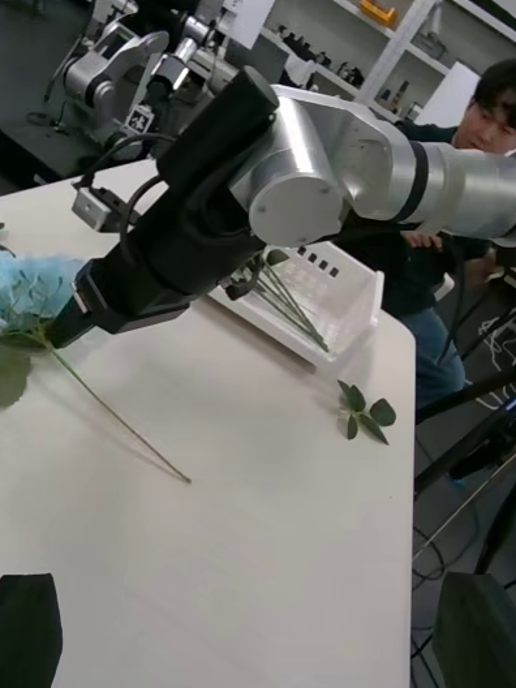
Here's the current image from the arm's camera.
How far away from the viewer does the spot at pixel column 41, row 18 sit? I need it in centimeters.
The depth is 442.8 centimeters.
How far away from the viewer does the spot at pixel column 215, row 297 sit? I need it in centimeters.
The depth is 79.5 centimeters.
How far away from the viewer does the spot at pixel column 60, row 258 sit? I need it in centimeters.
The depth is 56.1 centimeters.
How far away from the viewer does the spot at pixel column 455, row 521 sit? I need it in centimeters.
The depth is 210.4 centimeters.
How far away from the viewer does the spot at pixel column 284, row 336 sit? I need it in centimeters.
The depth is 78.9 centimeters.
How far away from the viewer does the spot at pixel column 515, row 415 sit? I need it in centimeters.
The depth is 126.1 centimeters.
